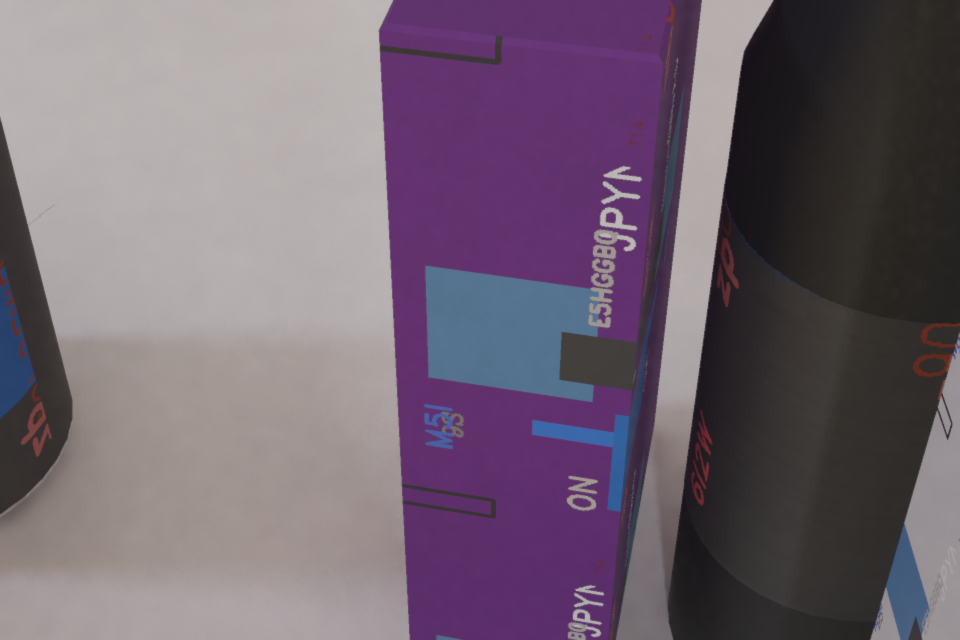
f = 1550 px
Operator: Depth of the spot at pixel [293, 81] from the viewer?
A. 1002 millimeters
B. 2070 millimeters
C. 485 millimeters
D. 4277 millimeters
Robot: C. 485 millimeters
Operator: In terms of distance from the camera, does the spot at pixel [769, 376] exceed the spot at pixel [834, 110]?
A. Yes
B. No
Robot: A. Yes
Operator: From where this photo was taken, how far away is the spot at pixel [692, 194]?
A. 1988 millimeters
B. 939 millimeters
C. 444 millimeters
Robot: C. 444 millimeters
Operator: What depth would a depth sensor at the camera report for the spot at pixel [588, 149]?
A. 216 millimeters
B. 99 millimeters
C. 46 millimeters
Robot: A. 216 millimeters
